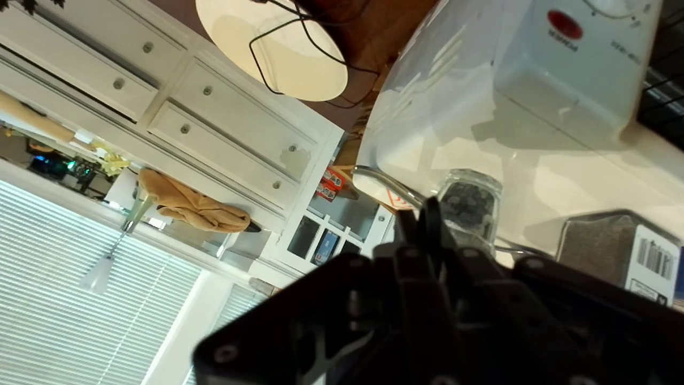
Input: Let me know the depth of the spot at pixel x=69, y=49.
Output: Roughly 1.248 metres from the viewpoint.
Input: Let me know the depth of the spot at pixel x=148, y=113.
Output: Roughly 1.394 metres from the viewpoint.
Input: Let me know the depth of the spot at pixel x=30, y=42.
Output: Roughly 1.187 metres from the viewpoint.
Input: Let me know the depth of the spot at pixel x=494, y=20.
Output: Roughly 0.176 metres from the viewpoint.
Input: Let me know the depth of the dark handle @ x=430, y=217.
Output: Roughly 0.157 metres from the viewpoint.
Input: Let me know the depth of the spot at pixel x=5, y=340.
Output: Roughly 1.407 metres from the viewpoint.
